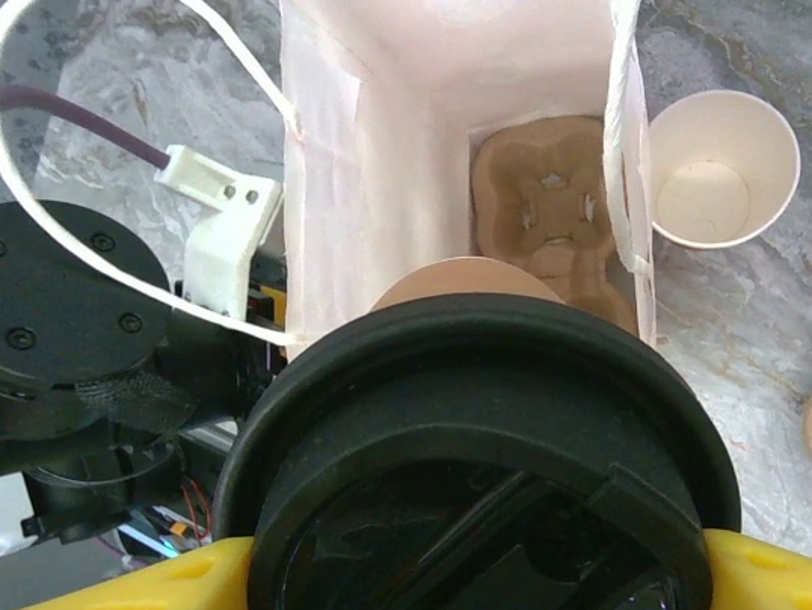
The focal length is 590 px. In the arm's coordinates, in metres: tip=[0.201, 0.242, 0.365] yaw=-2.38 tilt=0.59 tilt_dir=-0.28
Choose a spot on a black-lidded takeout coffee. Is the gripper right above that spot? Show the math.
Black-lidded takeout coffee: at (483, 437)
Spot straight below the gripper: (476, 569)
Gap right in the picture: about 0.008 m
Gap up in the picture: about 0.023 m
Picture right, in the arm's axes = (cos(yaw), sin(yaw)) = (cos(-2.38), sin(-2.38)) = (-0.724, -0.690)
Picture up, in the arm's axes = (-sin(yaw), cos(yaw)) = (0.690, -0.724)
Move = gap right * picture right + gap up * picture up = 0.008 * (-0.724, -0.690) + 0.023 * (0.690, -0.724) = (0.010, -0.022) m
Target = tip + move = (0.201, 0.242) + (0.010, -0.022) = (0.211, 0.220) m
Distance to move = sqrt(0.010^2 + (-0.022)^2) = 0.024 m
Lined up (within 0.02 m)? 0.024 >= 0.02, so no
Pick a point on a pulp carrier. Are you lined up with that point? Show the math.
Pulp carrier: at (550, 210)
Spot straight below the gripper: (476, 569)
Gap right in the picture: about -0.049 m (measured parallel to the ground, though from here the point appears right of the landing spot)
Gap up in the picture: about 0.152 m
Picture right, in the arm's axes = (cos(yaw), sin(yaw)) = (cos(-2.38), sin(-2.38)) = (-0.724, -0.690)
Picture up, in the arm's axes = (-sin(yaw), cos(yaw)) = (0.690, -0.724)
Move = gap right * picture right + gap up * picture up = -0.049 * (-0.724, -0.690) + 0.152 * (0.690, -0.724) = (0.140, -0.076) m
Target = tip + move = (0.201, 0.242) + (0.140, -0.076) = (0.341, 0.166) m
Distance to move = sqrt(0.140^2 + (-0.076)^2) = 0.159 m
Lined up (within 0.02 m)? 0.159 >= 0.02, so no
